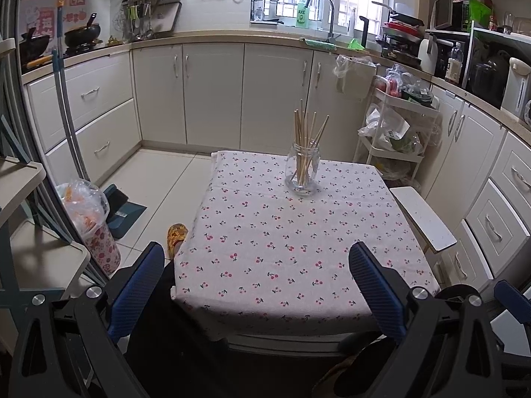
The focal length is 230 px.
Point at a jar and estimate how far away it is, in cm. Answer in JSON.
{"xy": [301, 161], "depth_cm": 56.6}
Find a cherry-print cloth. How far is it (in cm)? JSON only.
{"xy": [261, 259], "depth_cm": 40.8}
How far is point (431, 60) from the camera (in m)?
1.005
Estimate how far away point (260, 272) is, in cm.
38.2
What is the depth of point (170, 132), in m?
1.488
